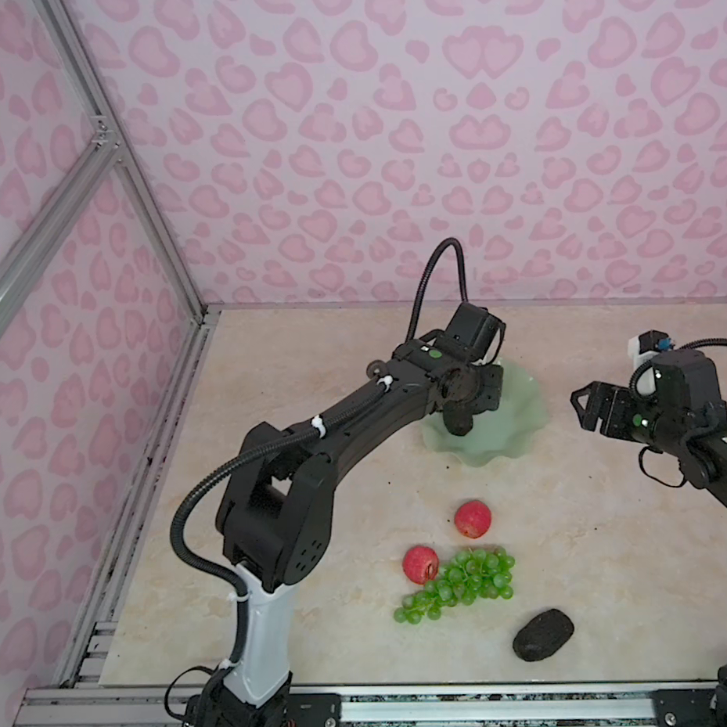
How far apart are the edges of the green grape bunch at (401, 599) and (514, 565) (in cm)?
16.9
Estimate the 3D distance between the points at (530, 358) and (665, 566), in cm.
44.0
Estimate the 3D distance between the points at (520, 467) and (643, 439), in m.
0.298
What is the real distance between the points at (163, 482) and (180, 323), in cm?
37.4
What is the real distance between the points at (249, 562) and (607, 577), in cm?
55.9
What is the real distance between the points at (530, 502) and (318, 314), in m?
0.590
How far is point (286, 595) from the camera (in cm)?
58.5
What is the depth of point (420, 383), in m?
0.641
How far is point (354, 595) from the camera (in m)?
0.861
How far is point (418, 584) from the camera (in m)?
0.845
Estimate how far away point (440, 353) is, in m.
0.692
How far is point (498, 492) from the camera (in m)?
0.964
